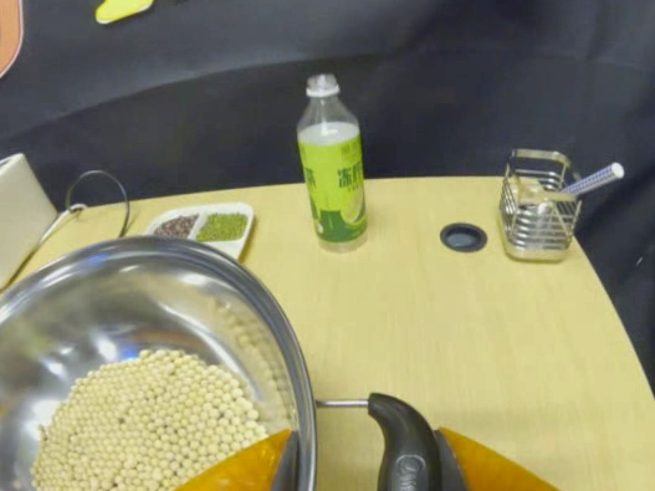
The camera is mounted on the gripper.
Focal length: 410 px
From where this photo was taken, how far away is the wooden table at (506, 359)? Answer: 31.3 centimeters
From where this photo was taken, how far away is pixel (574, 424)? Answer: 24.7 centimeters
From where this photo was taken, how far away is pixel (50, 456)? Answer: 18.3 centimeters
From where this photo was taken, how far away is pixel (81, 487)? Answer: 16.5 centimeters
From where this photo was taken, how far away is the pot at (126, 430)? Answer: 20.1 centimeters
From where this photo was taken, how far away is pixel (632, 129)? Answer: 57.4 centimeters
